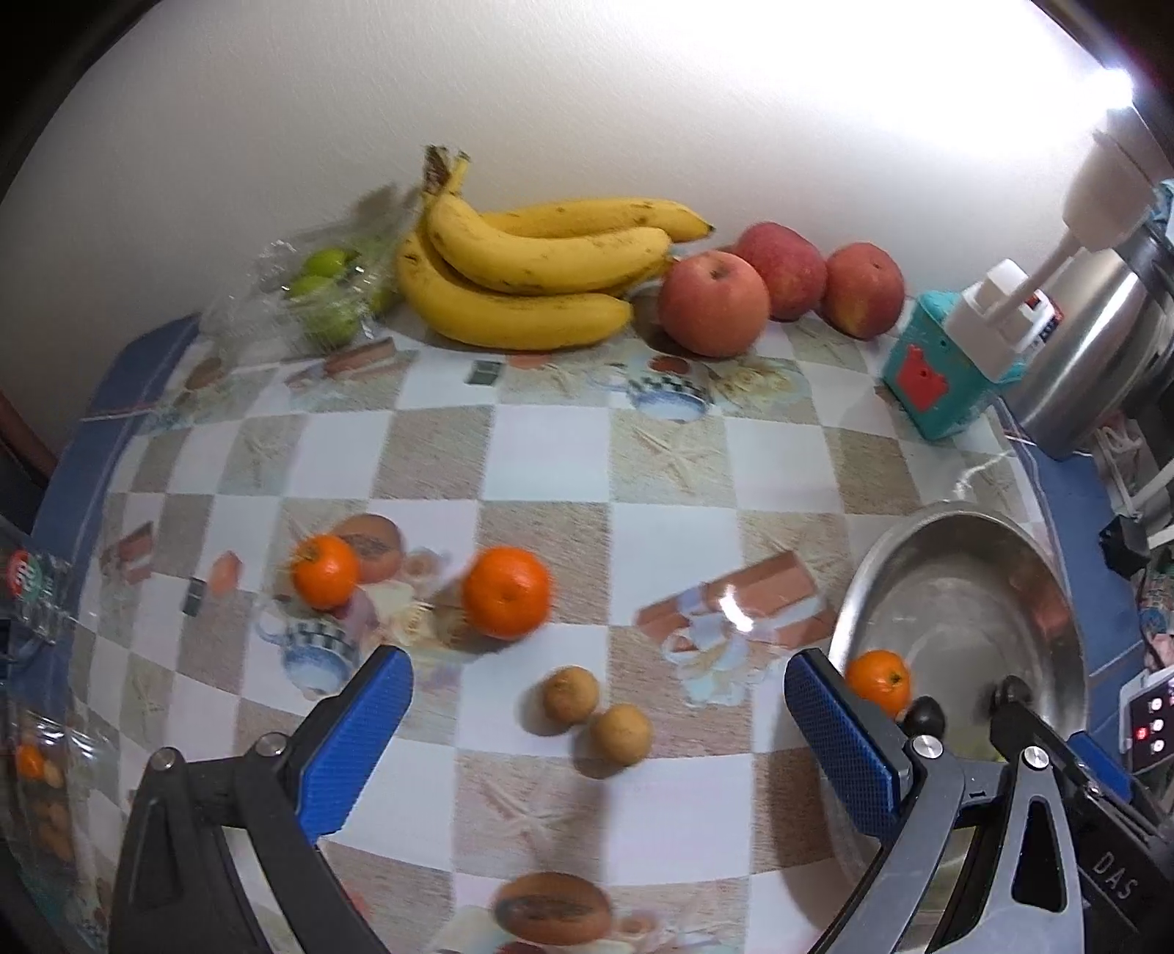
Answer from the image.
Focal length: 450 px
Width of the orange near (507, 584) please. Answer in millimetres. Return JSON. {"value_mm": 36}
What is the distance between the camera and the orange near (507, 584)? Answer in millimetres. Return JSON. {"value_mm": 178}
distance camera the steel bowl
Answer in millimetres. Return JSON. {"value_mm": 207}
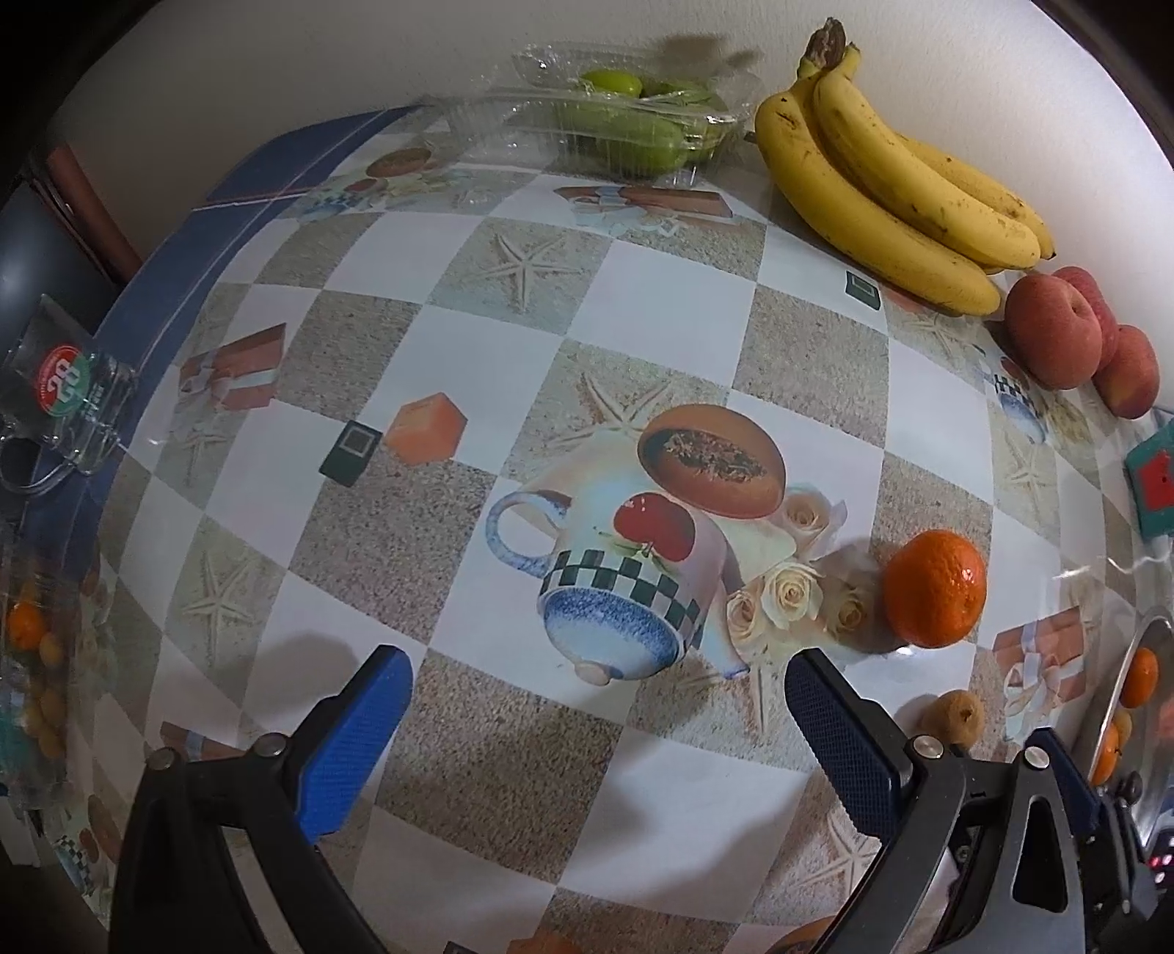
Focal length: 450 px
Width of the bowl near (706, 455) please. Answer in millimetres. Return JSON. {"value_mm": 54}
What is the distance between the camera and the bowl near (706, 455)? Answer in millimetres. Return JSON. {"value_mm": 153}
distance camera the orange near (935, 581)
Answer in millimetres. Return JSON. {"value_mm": 107}
